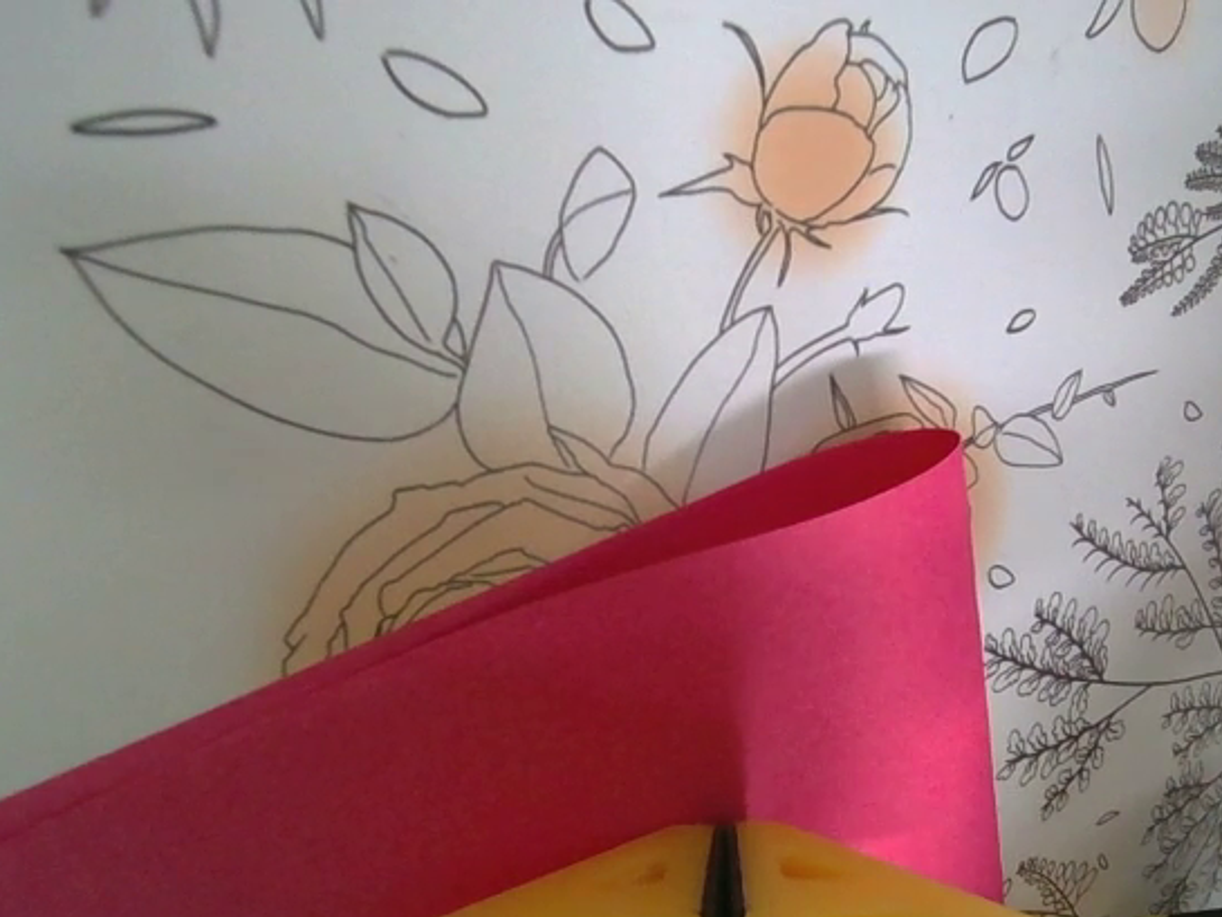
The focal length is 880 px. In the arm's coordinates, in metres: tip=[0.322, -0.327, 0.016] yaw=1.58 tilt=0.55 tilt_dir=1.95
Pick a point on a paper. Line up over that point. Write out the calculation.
Paper: pixel (655, 696)
Where the gripper would land: (720, 857)
Error right in the image ≈ -0.008 m
Error up in the image ≈ 0.022 m
Image right, in the arm's axes = (cos(yaw), sin(yaw)) = (cos(1.58), sin(1.58)) = (-0.009, 1.000)
Image up, in the arm's axes = (-sin(yaw), cos(yaw)) = (-1.000, -0.009)
Move = error right × image right + error up × image up = -0.008 × (-0.009, 1.000) + 0.022 × (-1.000, -0.009) = (-0.022, -0.008) m
Goal = tip + move = (0.322, -0.327) + (-0.022, -0.008) = (0.300, -0.335) m
Distance to move = √((-0.022)² + (-0.008)²) = 0.023 m
Lined up before the move (within 0.02 m)? 0.023 ≥ 0.02, so no
